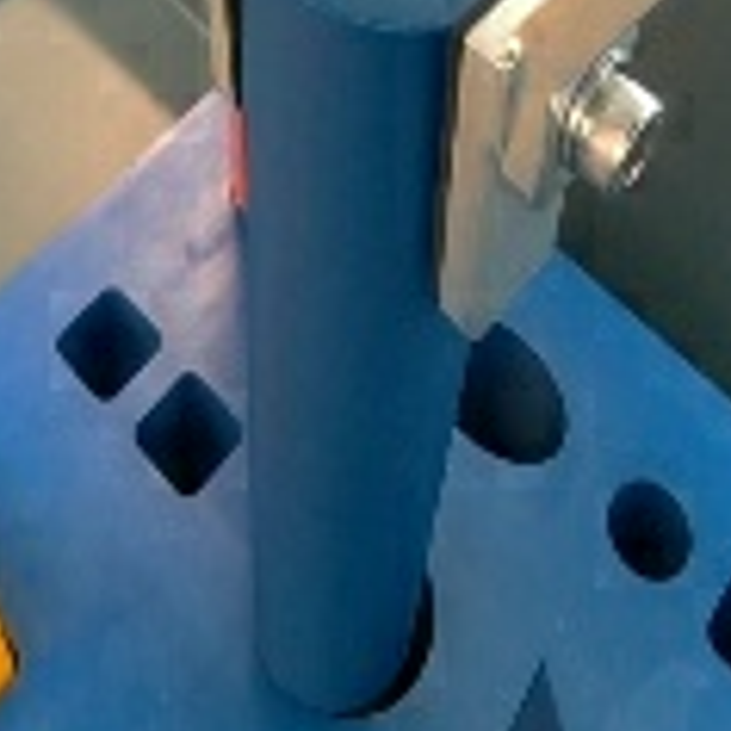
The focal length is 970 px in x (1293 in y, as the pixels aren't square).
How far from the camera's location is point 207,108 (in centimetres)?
31.5

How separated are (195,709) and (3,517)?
6.4 centimetres

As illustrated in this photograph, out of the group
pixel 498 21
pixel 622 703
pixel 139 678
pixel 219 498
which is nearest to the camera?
pixel 498 21

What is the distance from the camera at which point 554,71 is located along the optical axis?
10.8 cm

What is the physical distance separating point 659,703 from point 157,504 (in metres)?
0.128

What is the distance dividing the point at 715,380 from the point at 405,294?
0.644 ft

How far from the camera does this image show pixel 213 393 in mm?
267

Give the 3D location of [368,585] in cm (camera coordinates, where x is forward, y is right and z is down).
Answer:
(18.9, 0.0, 3.2)

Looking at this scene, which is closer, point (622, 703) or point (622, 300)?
point (622, 703)

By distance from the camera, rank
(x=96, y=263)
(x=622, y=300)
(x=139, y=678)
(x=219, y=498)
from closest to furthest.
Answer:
1. (x=139, y=678)
2. (x=219, y=498)
3. (x=96, y=263)
4. (x=622, y=300)

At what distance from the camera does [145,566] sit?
242 mm

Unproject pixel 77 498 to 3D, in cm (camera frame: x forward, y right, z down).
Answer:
(24.9, -7.5, 2.6)

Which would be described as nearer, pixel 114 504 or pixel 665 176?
pixel 114 504

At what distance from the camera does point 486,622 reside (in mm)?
245

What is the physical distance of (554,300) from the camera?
0.290 m

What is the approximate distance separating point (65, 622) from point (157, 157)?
0.118 m

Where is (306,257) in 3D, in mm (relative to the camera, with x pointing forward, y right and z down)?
(137, -8, -12)

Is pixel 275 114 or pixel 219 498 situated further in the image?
pixel 219 498

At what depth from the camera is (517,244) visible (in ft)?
0.429

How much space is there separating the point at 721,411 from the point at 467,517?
8.0 centimetres

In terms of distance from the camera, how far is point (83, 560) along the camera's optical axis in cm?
24.2

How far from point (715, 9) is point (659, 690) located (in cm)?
15.1

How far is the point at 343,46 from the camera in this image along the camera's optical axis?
113mm
